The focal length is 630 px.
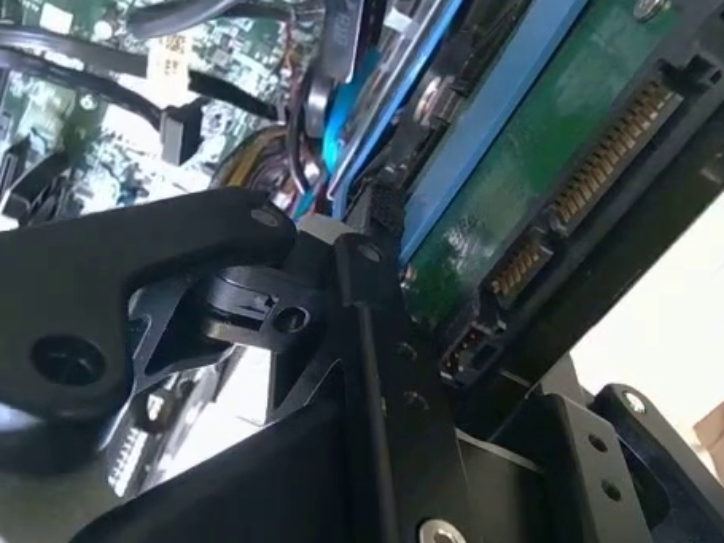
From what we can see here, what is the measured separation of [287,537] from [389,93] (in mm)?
161

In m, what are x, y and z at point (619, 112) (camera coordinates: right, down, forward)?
(0.037, -0.023, 0.087)

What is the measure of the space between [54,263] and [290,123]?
0.204 m

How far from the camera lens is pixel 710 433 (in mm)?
632

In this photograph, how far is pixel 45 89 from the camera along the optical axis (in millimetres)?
341

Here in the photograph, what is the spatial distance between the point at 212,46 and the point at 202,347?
260mm

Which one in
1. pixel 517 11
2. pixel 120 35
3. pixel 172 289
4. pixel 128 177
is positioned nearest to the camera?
pixel 172 289

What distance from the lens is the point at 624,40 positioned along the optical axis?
93mm

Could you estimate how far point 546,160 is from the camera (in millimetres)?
102

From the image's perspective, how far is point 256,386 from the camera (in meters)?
0.256

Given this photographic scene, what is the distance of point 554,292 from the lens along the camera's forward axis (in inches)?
3.77

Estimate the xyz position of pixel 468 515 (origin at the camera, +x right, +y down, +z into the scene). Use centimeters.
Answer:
(1.2, 2.7, 6.9)

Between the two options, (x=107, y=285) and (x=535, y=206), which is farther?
(x=535, y=206)

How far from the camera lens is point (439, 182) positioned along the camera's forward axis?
5.25 inches

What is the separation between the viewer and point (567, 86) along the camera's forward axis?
10.4cm

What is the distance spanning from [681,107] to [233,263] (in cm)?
6.8

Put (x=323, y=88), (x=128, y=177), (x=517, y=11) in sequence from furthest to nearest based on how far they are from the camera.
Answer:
1. (x=128, y=177)
2. (x=323, y=88)
3. (x=517, y=11)

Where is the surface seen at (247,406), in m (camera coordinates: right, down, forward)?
(-0.047, 0.056, 0.262)

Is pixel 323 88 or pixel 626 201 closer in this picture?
pixel 626 201

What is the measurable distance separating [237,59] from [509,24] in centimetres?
22.0

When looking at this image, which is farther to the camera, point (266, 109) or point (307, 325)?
point (266, 109)

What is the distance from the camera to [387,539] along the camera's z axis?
0.203 ft
